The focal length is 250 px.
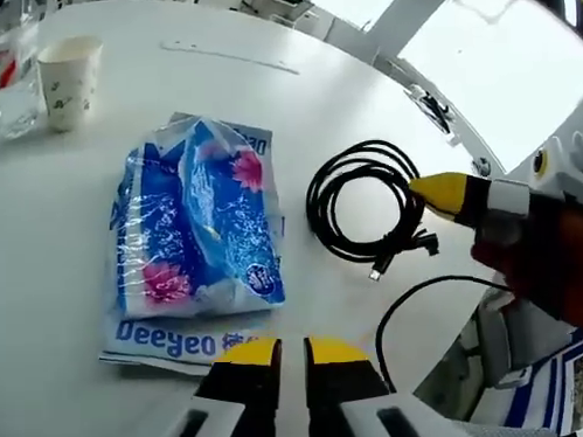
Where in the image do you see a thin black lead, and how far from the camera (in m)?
(404,295), 0.239 m

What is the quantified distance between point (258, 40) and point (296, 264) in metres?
0.608

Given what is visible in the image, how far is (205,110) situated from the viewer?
0.255 metres

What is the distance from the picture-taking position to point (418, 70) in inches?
80.42

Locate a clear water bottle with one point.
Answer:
[9,77]

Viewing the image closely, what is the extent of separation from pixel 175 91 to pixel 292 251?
240 mm

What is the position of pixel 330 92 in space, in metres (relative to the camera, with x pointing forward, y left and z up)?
(0.479, -0.082, 0.272)

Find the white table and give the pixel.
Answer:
(18,266)

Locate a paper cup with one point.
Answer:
(68, 80)

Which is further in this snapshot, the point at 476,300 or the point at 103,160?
the point at 476,300

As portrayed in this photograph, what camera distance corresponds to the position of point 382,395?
5.4 cm

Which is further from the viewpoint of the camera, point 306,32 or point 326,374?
point 306,32

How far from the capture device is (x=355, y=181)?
1.026 ft

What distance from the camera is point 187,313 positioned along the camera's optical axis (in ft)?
0.389

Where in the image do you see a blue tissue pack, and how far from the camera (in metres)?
(199, 226), 0.132 metres

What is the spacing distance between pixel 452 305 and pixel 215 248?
32.5cm

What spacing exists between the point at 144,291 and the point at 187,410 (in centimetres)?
8.6

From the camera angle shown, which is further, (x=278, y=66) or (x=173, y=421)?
(x=278, y=66)

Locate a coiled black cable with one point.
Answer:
(362, 202)

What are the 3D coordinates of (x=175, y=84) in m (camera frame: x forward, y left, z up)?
(0.261, 0.150, 0.175)

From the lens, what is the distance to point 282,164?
260 mm

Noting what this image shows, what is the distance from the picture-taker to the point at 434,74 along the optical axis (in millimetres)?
1928

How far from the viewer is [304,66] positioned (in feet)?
1.727
